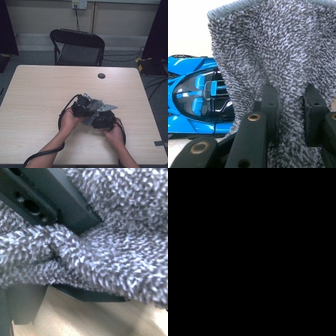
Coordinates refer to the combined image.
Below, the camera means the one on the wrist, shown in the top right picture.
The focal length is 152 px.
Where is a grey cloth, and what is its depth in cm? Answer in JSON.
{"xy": [278, 52], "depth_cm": 8.5}
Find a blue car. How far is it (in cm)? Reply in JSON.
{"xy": [177, 94], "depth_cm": 11.3}
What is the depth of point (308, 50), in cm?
8.6
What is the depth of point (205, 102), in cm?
11.0
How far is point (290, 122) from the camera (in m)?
0.079
